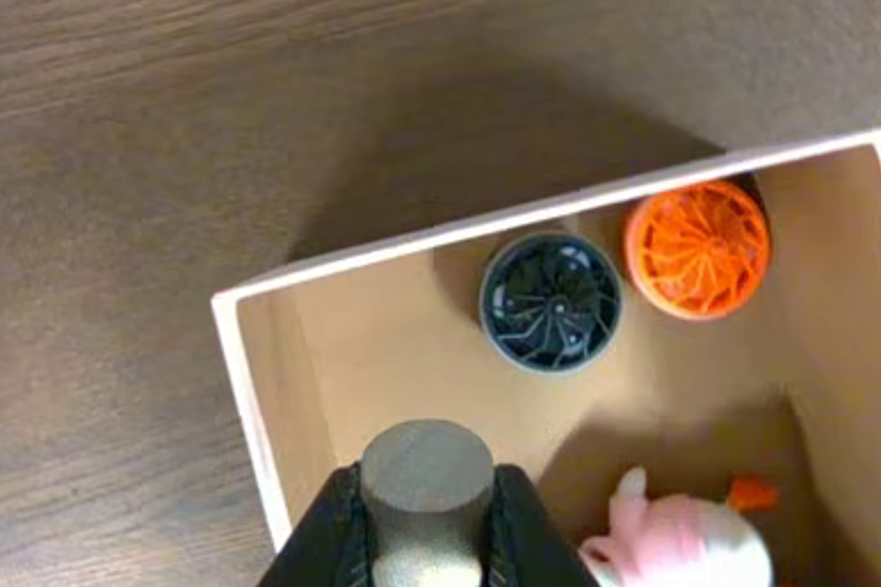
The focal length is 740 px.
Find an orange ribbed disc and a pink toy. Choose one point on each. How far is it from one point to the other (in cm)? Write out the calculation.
Orange ribbed disc: pixel (694, 227), depth ≈ 26.9 cm
Pink toy: pixel (679, 563), depth ≈ 25.6 cm
Gap in the image plane ≈ 11.7 cm
Depth gap = 26.9 − 25.6 = 1.3 cm
Total distance = √(gap in the image plane² + depth gap²) = √(11.7² + 1.3²) = 11.8 cm
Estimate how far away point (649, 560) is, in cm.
26.0
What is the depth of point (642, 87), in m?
0.293
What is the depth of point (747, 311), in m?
0.297
